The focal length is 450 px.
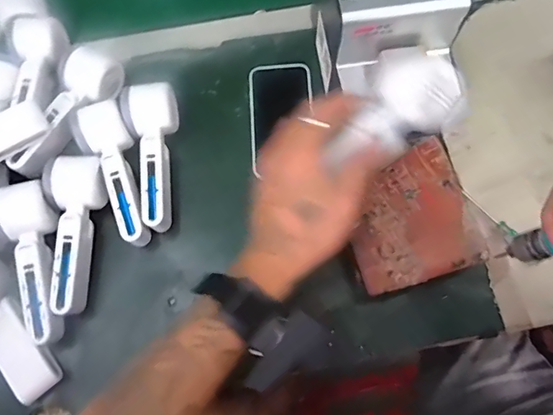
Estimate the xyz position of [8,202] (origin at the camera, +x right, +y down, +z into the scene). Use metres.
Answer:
(-0.274, -0.005, 0.456)

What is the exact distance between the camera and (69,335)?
18.48 inches

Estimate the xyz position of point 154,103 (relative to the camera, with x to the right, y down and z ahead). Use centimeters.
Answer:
(-13.6, -11.6, 49.7)

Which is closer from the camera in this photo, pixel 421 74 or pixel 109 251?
pixel 421 74

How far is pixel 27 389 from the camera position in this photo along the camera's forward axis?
427mm

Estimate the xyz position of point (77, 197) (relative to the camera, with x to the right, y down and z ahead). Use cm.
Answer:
(-21.1, -1.1, 47.3)

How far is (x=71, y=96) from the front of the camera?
0.507 metres

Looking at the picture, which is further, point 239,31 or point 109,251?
point 239,31

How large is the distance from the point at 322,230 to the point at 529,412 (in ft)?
1.447

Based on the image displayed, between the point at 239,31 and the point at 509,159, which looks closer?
the point at 509,159

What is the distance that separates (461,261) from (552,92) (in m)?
0.262

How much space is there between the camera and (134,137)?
1.648 ft

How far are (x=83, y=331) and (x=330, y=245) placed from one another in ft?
0.989

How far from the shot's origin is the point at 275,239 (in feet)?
1.087

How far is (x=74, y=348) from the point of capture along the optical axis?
0.466 m

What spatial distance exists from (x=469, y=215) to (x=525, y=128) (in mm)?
148

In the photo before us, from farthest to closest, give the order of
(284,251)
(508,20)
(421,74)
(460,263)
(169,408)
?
(508,20), (460,263), (421,74), (284,251), (169,408)

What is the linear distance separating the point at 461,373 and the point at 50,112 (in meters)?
0.612

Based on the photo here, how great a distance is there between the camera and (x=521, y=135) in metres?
0.517

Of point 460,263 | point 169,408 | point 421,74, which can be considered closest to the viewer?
point 169,408

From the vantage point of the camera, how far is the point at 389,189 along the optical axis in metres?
0.467

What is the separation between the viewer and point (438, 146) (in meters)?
0.478

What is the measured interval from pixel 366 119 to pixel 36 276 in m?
0.354
